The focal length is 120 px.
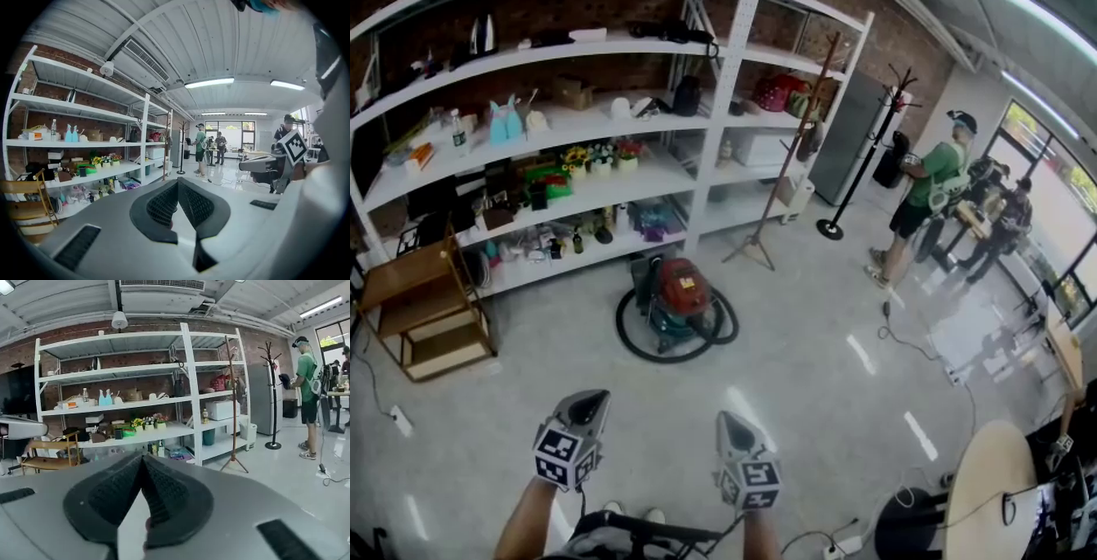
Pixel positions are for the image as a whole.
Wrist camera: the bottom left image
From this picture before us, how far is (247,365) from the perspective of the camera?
2.47m

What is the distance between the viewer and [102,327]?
1.45 m

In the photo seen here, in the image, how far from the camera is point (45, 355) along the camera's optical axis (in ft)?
3.85

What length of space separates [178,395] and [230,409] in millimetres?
888

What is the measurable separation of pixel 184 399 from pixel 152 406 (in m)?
0.72

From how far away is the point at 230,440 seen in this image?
2.20 meters

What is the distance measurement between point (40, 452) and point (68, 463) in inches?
38.80

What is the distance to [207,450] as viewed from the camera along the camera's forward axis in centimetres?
192.3

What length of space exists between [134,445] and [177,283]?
100.19 inches

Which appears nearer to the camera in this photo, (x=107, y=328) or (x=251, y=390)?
(x=107, y=328)

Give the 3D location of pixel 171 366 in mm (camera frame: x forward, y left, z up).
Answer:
(1353, 26, 616)

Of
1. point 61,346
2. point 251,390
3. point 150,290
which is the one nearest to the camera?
point 61,346

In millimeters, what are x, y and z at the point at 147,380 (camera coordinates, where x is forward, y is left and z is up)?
(1903, 434, 628)

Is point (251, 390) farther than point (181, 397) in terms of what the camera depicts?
Yes

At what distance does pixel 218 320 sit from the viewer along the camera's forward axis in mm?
2104

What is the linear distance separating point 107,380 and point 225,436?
2.31 m

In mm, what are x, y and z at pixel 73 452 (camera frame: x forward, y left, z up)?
(1299, 1297, -508)

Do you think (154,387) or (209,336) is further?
(154,387)

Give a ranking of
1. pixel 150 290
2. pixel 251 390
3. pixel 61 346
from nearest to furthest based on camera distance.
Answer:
1. pixel 61 346
2. pixel 150 290
3. pixel 251 390

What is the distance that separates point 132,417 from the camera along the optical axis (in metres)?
1.69

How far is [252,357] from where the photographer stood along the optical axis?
264.7 cm

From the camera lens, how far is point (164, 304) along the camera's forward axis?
1448mm

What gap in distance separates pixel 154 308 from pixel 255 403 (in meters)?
2.69
